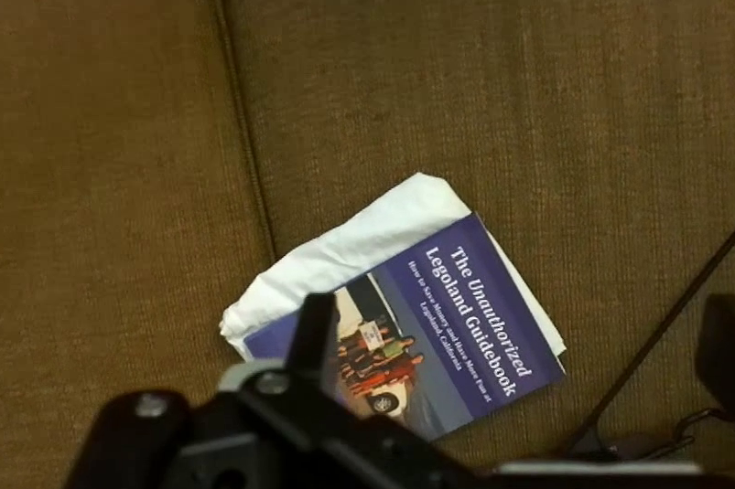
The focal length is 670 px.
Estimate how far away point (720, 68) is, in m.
0.527
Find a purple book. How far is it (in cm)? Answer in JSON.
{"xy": [443, 348], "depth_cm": 56.3}
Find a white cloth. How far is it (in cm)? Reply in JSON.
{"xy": [418, 207], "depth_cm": 54.8}
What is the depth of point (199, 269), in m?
0.607
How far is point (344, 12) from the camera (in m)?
0.566
